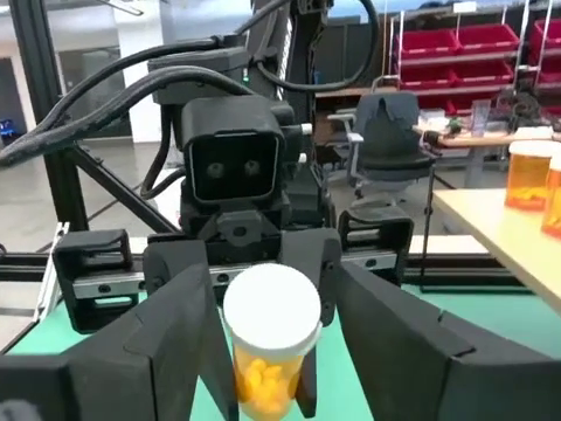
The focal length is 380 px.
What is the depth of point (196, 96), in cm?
23.1
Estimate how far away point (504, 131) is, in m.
2.13
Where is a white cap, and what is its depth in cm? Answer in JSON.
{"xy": [272, 299], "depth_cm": 10.2}
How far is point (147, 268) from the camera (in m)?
0.18
